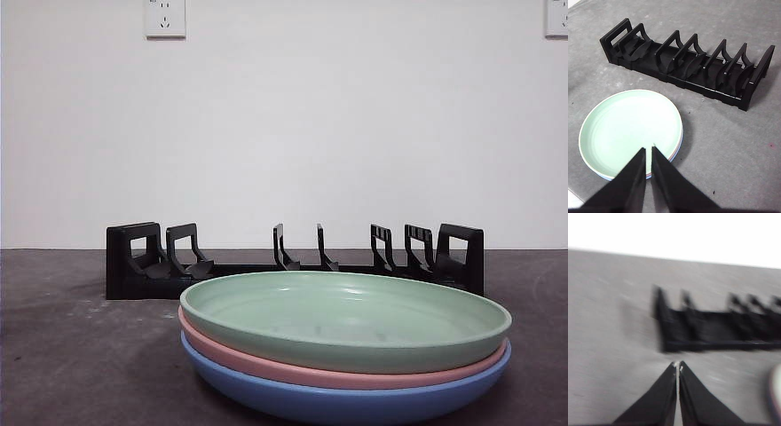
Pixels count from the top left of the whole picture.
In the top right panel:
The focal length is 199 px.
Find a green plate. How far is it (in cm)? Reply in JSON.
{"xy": [631, 132], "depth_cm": 41.8}
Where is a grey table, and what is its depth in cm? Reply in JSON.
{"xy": [733, 142], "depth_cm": 36.8}
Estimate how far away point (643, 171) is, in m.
0.10
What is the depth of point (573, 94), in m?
0.54
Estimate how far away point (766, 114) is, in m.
0.39
